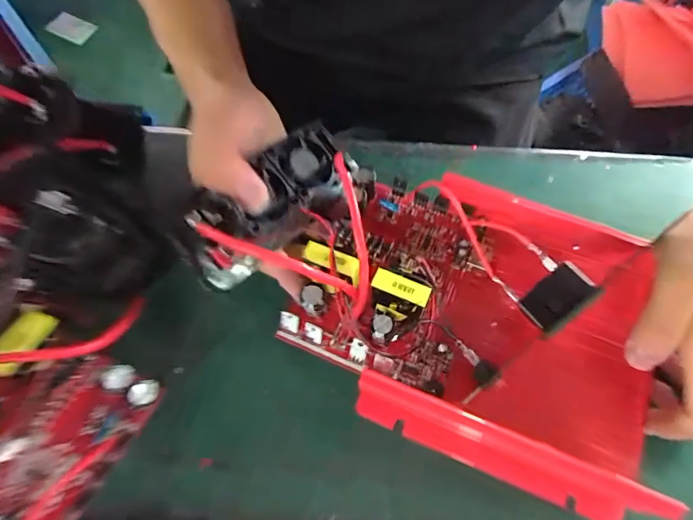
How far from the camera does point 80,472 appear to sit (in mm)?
245

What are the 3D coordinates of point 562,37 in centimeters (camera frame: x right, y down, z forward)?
(20.6, -21.2, 39.2)

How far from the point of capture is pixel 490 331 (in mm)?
259

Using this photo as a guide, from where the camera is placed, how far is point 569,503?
0.784 ft

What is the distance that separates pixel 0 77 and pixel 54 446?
8.95 inches

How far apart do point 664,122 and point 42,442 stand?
1110mm

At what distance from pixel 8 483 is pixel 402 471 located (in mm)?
215

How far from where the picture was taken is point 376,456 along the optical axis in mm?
272

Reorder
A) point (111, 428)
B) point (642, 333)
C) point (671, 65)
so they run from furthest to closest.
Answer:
point (671, 65)
point (111, 428)
point (642, 333)

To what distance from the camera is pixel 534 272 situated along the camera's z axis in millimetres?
296

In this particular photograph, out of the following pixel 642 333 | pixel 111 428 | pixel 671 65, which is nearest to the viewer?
pixel 642 333

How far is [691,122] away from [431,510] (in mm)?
981

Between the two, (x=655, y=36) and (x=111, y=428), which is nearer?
(x=111, y=428)

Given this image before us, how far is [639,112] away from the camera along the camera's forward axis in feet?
2.879

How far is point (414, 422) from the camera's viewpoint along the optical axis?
264 millimetres

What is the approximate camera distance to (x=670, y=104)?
850 mm

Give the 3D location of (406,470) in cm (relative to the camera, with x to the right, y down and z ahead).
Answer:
(3.8, 13.3, 26.6)

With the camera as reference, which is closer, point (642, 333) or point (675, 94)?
point (642, 333)

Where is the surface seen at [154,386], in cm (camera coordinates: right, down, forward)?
(-11.2, 7.4, 25.7)

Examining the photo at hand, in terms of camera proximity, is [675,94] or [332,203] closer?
[332,203]

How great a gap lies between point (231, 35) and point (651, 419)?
0.369 metres

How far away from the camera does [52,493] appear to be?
23.6 centimetres

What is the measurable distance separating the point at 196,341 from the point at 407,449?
0.157 meters
